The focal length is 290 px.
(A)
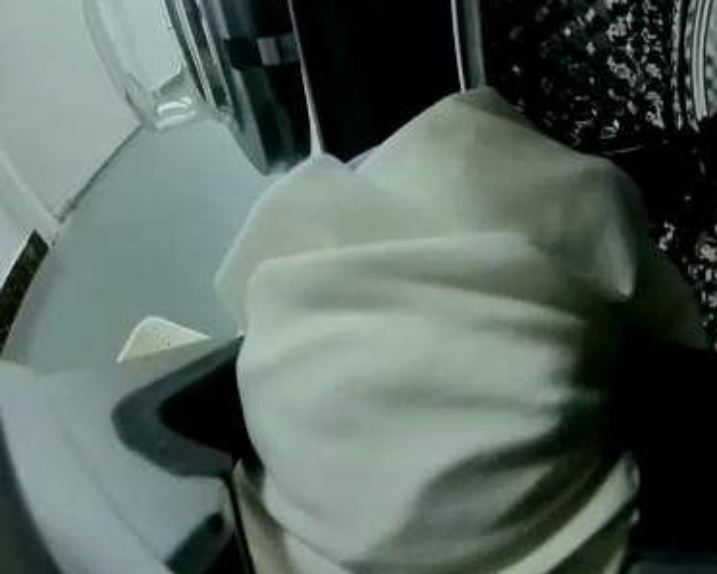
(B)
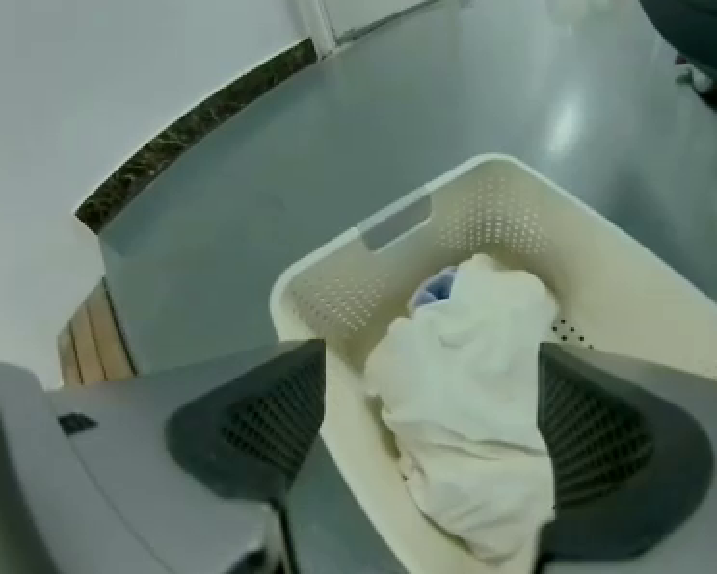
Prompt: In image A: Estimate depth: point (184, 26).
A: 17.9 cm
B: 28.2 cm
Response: A: 17.9 cm

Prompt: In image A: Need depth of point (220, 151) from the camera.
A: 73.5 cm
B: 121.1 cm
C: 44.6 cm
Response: A: 73.5 cm

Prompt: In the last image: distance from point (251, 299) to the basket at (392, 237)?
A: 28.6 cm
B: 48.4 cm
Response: A: 28.6 cm

